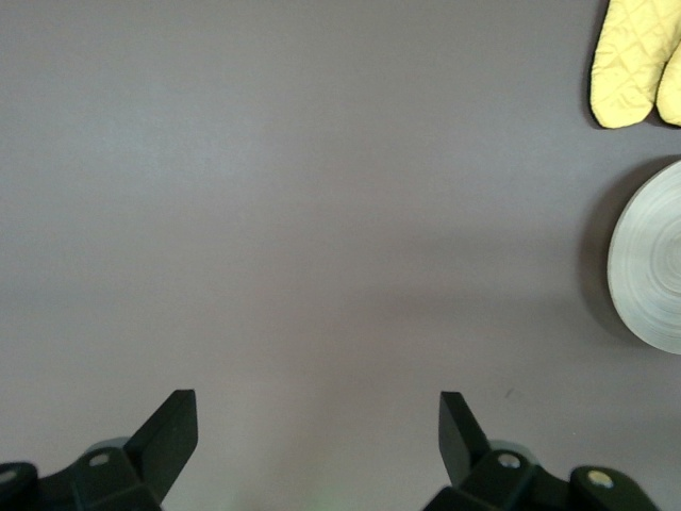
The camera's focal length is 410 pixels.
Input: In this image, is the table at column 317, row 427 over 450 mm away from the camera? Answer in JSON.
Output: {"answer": true}
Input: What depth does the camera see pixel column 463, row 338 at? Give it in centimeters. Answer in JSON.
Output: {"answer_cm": 63.3}
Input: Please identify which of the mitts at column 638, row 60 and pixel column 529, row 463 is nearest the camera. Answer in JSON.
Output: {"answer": "pixel column 529, row 463"}
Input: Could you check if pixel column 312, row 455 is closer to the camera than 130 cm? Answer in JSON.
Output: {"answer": true}
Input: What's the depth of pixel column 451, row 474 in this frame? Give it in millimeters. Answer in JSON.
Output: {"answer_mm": 133}
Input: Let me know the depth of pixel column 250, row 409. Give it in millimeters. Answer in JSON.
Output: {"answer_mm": 633}
